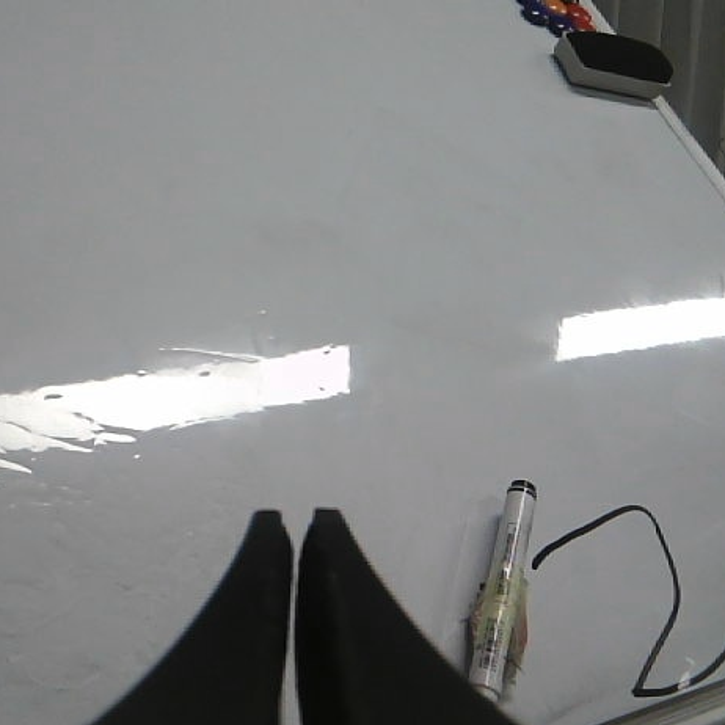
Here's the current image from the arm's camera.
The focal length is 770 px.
Operator: Along the viewing direction, how far away is the eraser at pixel (x=614, y=58) (centimetres)? Number only.
Robot: 71.4
Operator: Roughly how long would you say the eraser at pixel (x=614, y=58) is (centimetres)? Number only.
Robot: 12.1
